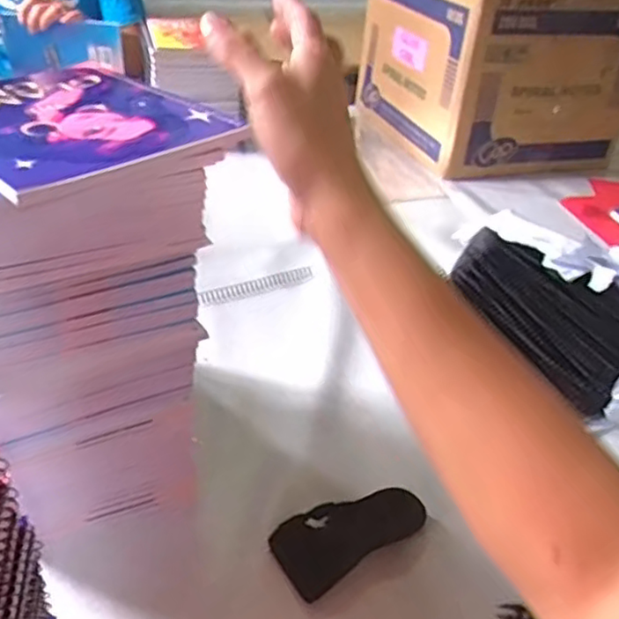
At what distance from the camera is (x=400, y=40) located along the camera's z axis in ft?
3.67

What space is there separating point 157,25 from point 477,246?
0.67 meters

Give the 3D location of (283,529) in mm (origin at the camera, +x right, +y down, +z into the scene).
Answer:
(-20, 165, 480)

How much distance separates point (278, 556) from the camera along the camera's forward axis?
46.7 centimetres

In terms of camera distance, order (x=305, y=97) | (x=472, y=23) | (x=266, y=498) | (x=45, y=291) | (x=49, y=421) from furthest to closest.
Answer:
(x=472, y=23) > (x=266, y=498) > (x=49, y=421) > (x=45, y=291) > (x=305, y=97)

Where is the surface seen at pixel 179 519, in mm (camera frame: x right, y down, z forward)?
(-101, 163, 493)

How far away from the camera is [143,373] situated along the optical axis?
42.3 centimetres

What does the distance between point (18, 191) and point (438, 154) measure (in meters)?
0.85

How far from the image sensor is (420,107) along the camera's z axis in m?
1.09

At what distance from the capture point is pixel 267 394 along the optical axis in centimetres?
62.2

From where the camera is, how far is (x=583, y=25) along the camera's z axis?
37.60 inches

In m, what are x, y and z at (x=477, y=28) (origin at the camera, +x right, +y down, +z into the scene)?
(0.239, -0.400, 0.920)

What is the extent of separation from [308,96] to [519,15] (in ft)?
2.44

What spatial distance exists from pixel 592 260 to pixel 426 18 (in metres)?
0.57

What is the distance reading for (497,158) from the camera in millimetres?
1054

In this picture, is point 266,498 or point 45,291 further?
point 266,498

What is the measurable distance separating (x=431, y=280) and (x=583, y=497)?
0.11 meters

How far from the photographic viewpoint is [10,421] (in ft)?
1.25

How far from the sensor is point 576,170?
3.634 ft

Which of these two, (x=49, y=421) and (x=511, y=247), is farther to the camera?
(x=511, y=247)

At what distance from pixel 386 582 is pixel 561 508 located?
0.728ft

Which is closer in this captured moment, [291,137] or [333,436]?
[291,137]

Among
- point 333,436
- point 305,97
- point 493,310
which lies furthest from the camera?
point 493,310
